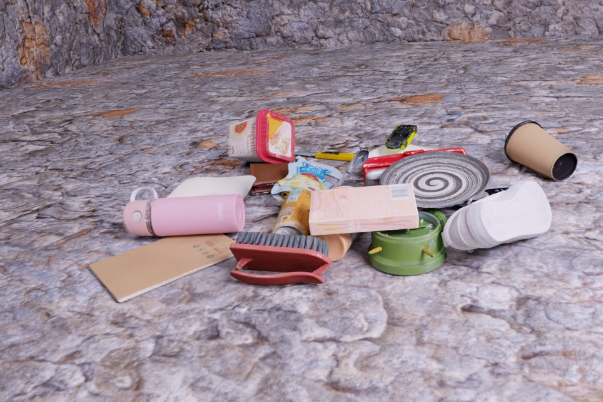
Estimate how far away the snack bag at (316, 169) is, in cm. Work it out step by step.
Edges: (270, 193), (341, 173)
True span parallel to the image plane: about 14.2 cm
Span in pixels = sqrt((341 - 270)^2 + (193 - 173)^2) = 74 px
Focal length: about 570 px
Depth = focal length * true span / span in pixels = 570 * 14.2 / 74 = 109.4 cm
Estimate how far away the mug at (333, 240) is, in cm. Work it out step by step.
Edges: (311, 194), (357, 234)
True span parallel to the image plane: about 9.6 cm
Span in pixels = sqrt((357 - 311)^2 + (234 - 194)^2) = 61 px
Depth = focal length * true span / span in pixels = 570 * 9.6 / 61 = 89.7 cm
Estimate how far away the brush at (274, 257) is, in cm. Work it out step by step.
Edges: (233, 254), (331, 261)
True span parallel to the image plane: about 14.2 cm
Span in pixels = sqrt((331 - 233)^2 + (261 - 254)^2) = 98 px
Depth = focal length * true span / span in pixels = 570 * 14.2 / 98 = 82.6 cm
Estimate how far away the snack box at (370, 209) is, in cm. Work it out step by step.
Edges: (308, 216), (417, 208)
True span parallel to the image plane: about 16.1 cm
Span in pixels = sqrt((417 - 308)^2 + (216 - 208)^2) = 109 px
Depth = focal length * true span / span in pixels = 570 * 16.1 / 109 = 84.2 cm
